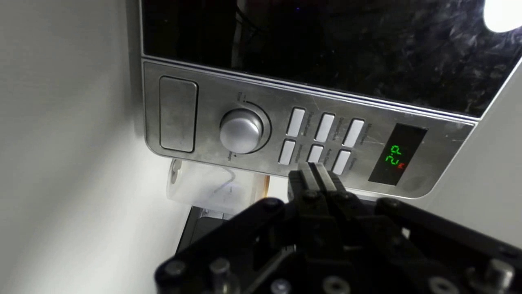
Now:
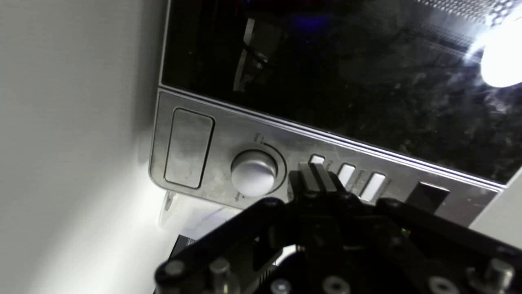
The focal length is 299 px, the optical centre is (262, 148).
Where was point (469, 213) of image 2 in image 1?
[448, 149]
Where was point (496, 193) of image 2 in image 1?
[472, 127]
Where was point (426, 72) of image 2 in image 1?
[390, 14]
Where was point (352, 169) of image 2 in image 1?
[332, 117]
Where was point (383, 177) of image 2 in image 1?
[362, 122]
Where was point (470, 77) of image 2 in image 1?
[433, 13]
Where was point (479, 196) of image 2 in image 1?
[456, 131]
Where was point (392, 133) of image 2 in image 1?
[366, 78]
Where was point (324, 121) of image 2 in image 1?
[299, 73]
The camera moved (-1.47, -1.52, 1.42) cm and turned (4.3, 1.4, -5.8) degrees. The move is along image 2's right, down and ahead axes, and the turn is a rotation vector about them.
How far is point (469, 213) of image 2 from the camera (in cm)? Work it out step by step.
Same point in image 1: (448, 149)
Lens distortion: small
Corrected for the turn = (448, 149) rotated by (-4.3, -1.4, 5.8) degrees = (437, 190)
Parallax in x = 437 - 469 = -32 px
Pixels from centre = 437 - 262 = 175 px
Depth = (focal length * move right - pixels from centre * move ahead) / parallax = (299 * (-1.47) - 175 * 1.42) / (-32) = (-439.53 - 248.5) / (-32) = -688.03 / (-32) = 21.5 cm
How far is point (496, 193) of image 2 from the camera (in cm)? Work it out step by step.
Same point in image 1: (472, 127)
Lens distortion: small
Corrected for the turn = (472, 127) rotated by (-4.3, -1.4, 5.8) degrees = (461, 170)
Parallax in x = 461 - 496 = -35 px
Pixels from centre = 461 - 262 = 199 px
Depth = (focal length * move right - pixels from centre * move ahead) / parallax = (299 * (-1.47) - 199 * 1.42) / (-35) = (-439.53 - 282.58) / (-35) = -722.11 / (-35) = 20.6 cm
